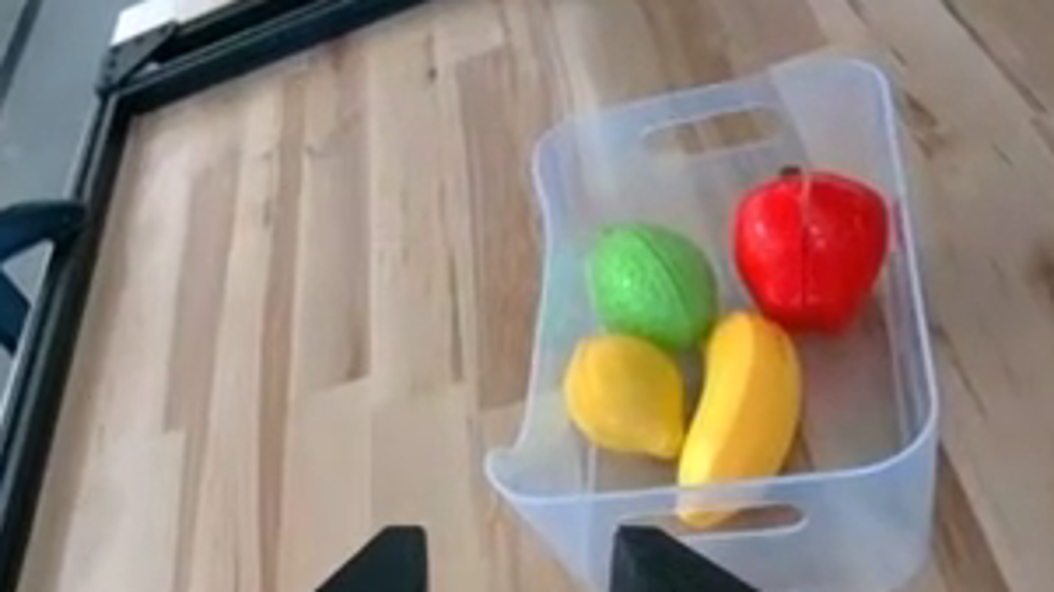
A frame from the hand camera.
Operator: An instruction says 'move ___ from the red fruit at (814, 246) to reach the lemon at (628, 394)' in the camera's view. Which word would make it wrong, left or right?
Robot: right
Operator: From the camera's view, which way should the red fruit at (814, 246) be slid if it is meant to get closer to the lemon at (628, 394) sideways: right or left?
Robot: left
